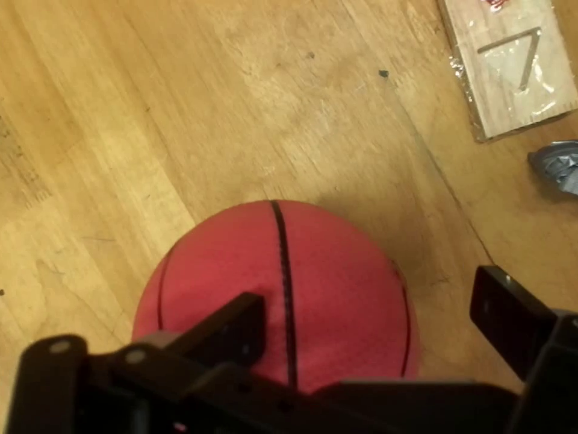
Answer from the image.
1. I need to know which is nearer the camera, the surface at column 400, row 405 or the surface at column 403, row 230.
The surface at column 400, row 405.
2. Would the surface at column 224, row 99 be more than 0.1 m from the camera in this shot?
Yes.
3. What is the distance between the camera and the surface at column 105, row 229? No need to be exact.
0.30 m.
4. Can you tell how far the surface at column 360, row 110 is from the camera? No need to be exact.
0.28 m.
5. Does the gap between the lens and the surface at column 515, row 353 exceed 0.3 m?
No.
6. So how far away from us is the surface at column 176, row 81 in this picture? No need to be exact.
0.29 m.
